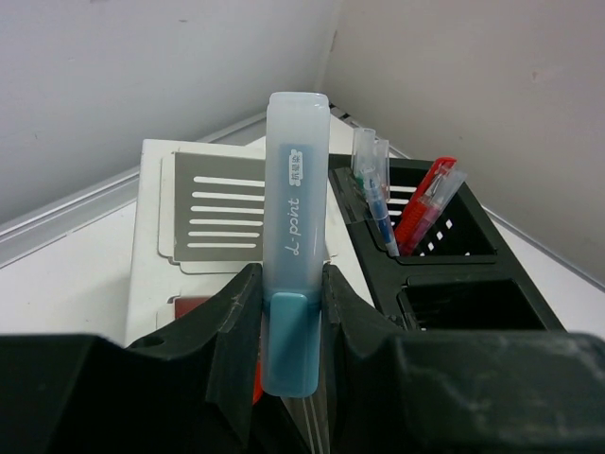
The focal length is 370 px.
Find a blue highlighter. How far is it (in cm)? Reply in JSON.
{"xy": [297, 115], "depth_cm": 12.6}
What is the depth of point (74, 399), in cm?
3.4
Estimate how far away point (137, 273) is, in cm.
14.9
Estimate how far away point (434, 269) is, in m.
0.197
